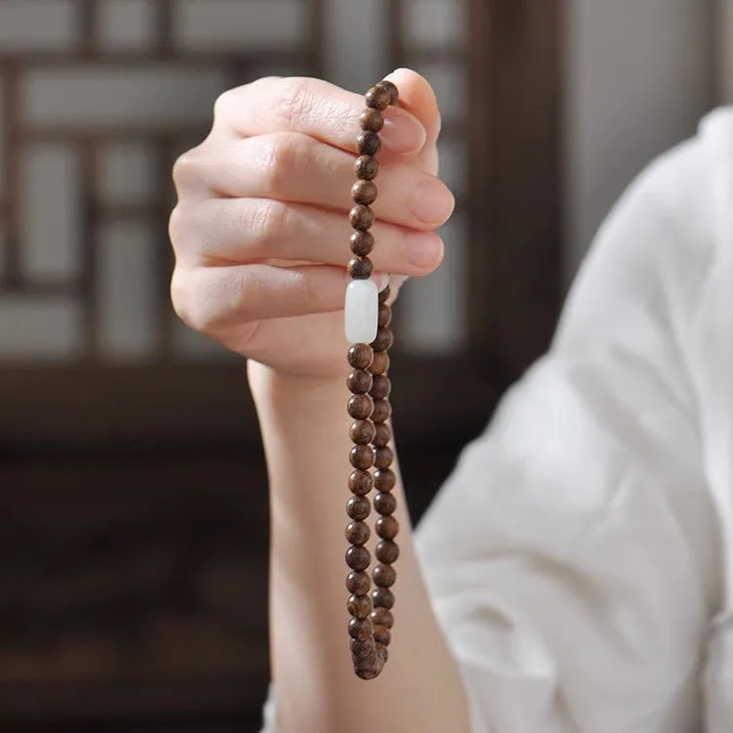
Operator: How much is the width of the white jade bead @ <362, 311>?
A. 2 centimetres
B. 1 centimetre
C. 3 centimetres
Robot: B
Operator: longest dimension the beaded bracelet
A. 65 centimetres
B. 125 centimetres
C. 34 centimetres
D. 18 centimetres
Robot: D
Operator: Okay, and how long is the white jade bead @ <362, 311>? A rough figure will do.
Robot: 2 centimetres
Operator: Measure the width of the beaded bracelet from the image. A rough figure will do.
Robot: 1 centimetre
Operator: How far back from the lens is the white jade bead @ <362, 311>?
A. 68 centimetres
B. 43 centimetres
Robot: B
